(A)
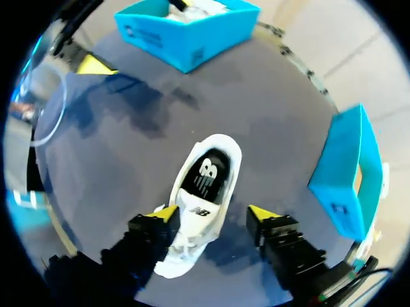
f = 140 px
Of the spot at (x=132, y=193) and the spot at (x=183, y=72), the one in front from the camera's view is the spot at (x=132, y=193).
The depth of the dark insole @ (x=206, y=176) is 0.214 meters.
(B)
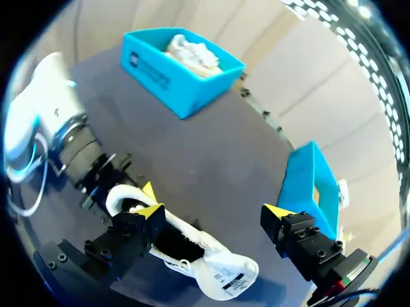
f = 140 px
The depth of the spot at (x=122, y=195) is 0.142 meters.
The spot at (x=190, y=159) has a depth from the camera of 0.331 meters.
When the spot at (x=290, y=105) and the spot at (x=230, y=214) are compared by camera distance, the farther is the spot at (x=290, y=105).
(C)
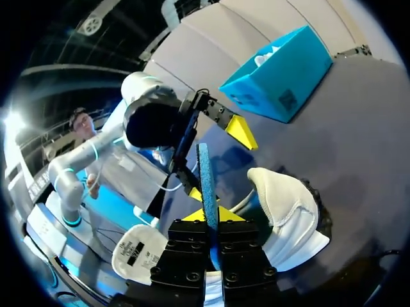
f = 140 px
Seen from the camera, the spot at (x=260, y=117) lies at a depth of 0.397 meters.
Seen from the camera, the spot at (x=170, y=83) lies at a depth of 1.580 meters.
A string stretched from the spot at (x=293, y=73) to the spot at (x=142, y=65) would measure 7.427 meters.
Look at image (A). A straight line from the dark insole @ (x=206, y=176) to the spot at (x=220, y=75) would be 0.244 meters long.
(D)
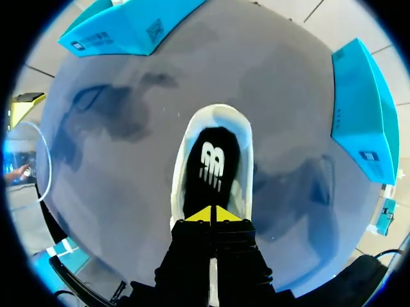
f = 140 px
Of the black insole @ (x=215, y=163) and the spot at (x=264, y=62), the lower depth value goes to the black insole @ (x=215, y=163).
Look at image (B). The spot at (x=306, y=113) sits 1.605 meters from the camera.
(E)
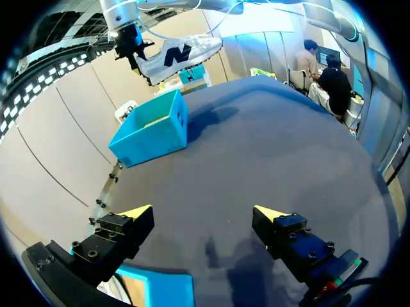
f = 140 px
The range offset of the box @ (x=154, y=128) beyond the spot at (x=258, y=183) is 0.108 meters.
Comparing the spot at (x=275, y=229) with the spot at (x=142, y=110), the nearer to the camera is the spot at (x=275, y=229).
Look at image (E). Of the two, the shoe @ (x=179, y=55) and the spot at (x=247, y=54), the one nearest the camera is the shoe @ (x=179, y=55).
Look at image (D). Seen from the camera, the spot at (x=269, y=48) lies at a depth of 0.194 meters.
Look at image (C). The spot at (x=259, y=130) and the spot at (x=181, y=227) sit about 0.345 meters from each other.
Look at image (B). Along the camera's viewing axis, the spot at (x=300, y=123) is 1.770 meters out.
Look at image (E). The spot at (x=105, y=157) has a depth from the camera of 1.796 meters.
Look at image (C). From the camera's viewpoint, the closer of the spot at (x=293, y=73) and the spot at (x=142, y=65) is the spot at (x=293, y=73).
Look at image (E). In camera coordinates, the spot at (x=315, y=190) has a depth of 0.236 meters.
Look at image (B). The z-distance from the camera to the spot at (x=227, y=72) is 0.326 meters.
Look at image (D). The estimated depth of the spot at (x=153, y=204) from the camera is 0.206 meters.
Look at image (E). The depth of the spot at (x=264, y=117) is 0.482 meters.
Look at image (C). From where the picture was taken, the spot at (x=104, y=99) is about 4.508 meters away.
